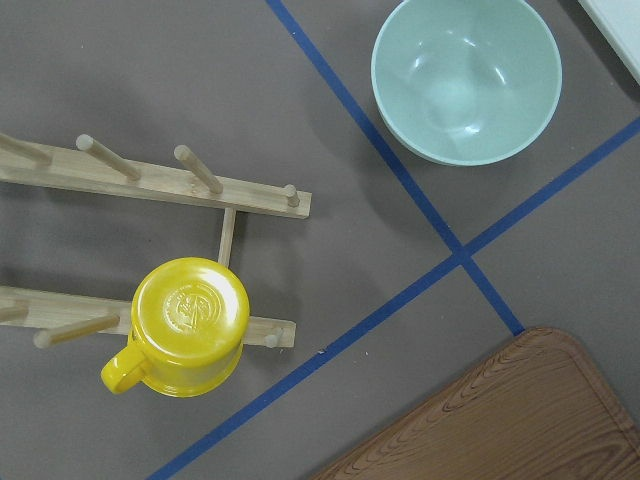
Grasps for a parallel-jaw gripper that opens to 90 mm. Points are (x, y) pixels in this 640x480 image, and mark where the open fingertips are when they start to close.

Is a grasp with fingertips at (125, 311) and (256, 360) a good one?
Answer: Yes

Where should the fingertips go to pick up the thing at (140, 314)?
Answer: [[124, 307], [251, 364]]

